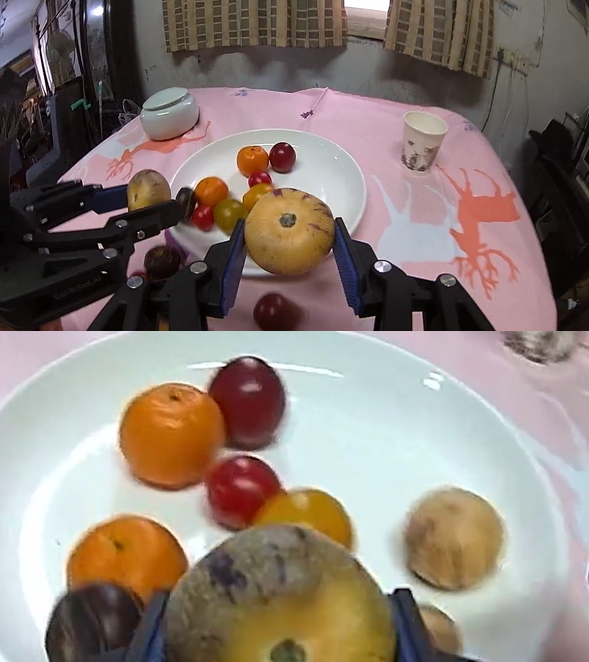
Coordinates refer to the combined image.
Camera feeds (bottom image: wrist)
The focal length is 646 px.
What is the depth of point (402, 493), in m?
0.298
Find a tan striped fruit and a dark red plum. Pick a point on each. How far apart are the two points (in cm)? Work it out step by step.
Tan striped fruit: pixel (455, 537), depth: about 24.0 cm
Dark red plum: pixel (245, 401), depth: about 29.5 cm
Difference across the image: about 10.0 cm
Depth difference = 29.5 - 24.0 = 5.5 cm
Distance = sqrt(difference across the image^2 + depth difference^2) = sqrt(10.0^2 + 5.5^2) = 11.4 cm
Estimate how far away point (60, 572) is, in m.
0.244
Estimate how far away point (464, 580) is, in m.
0.241
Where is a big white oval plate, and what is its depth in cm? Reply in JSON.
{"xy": [500, 447], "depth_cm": 29.7}
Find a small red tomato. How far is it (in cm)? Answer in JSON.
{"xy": [240, 490], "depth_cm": 25.9}
